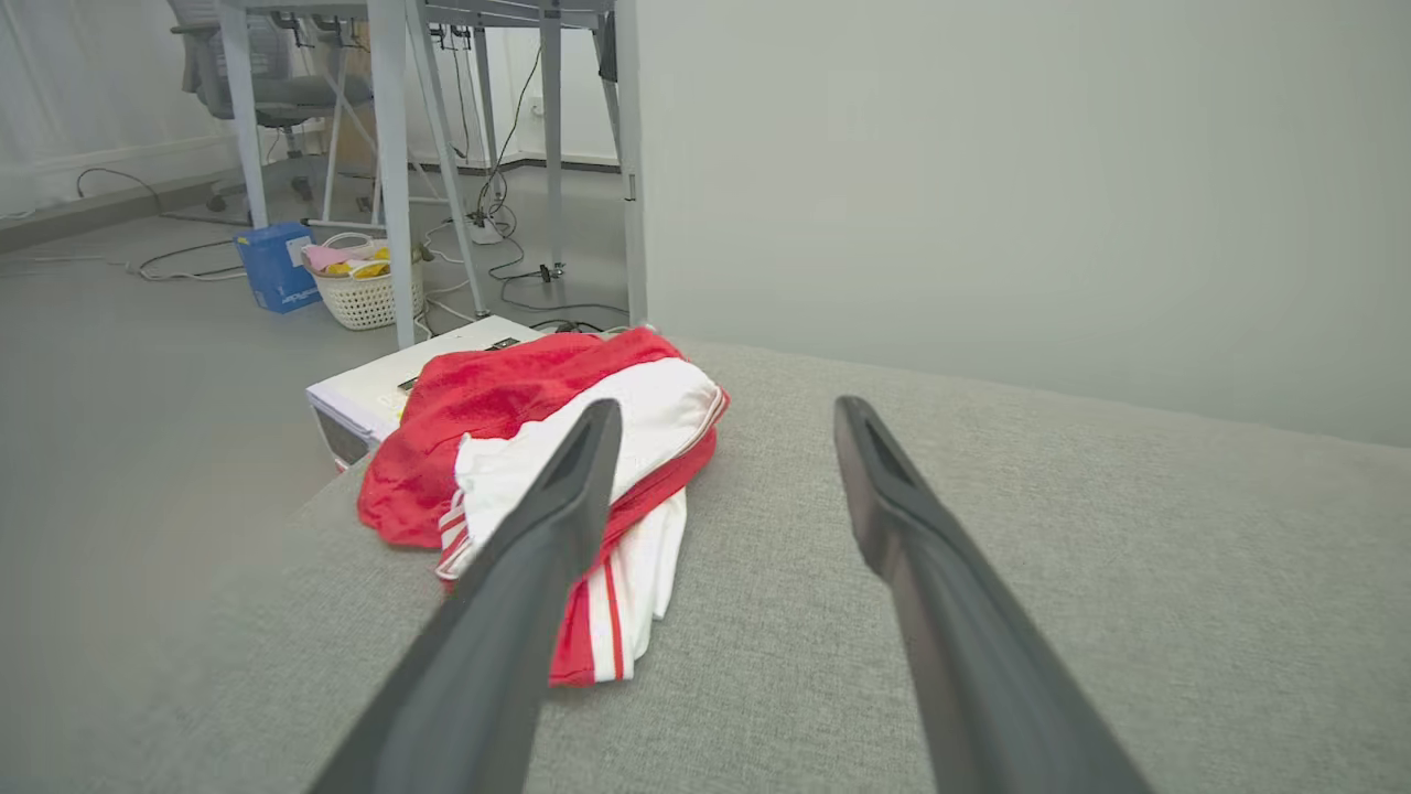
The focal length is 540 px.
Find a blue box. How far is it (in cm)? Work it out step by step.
Location: (281, 282)
Endpoints: (269, 226), (293, 308)
Apparent size = sqrt((293 - 269)**2 + (308 - 226)**2) = 85 px
True size ~ 21.4 cm
Depth = focal length * true size / apparent size = 540 * 21.4 / 85 = 136.0 cm
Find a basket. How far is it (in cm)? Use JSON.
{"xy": [355, 296], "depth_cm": 126.2}
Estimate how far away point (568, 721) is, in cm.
21.3
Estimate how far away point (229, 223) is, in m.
2.112
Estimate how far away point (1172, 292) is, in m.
0.558
